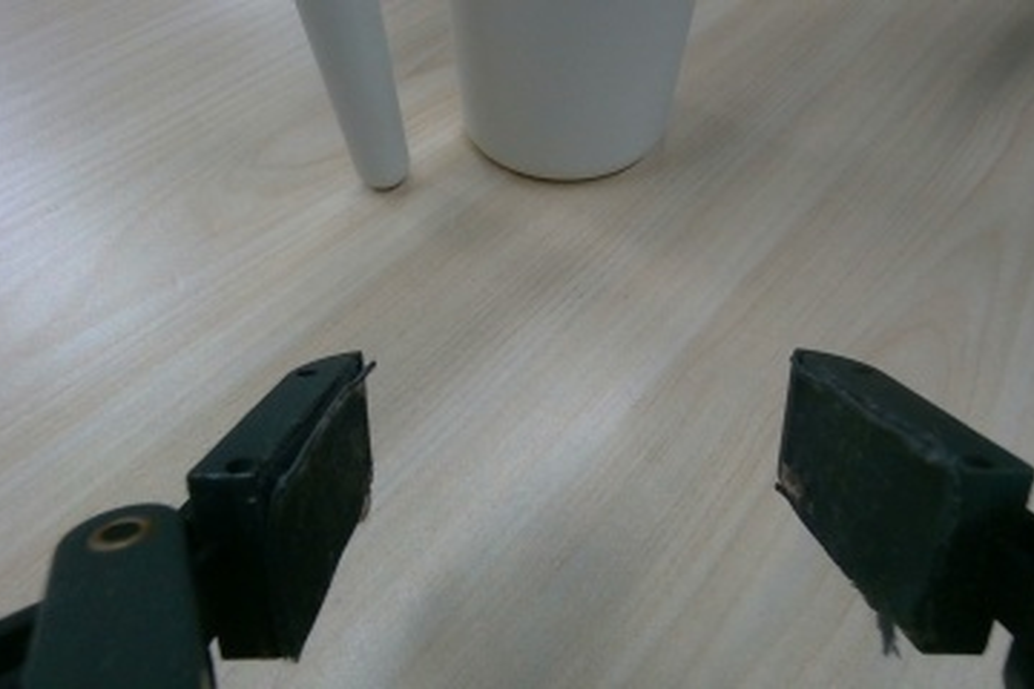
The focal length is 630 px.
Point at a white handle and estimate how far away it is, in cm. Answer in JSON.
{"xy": [374, 107], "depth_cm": 17.5}
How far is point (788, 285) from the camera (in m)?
0.177
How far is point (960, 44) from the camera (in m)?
0.247
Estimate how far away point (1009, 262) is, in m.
0.181
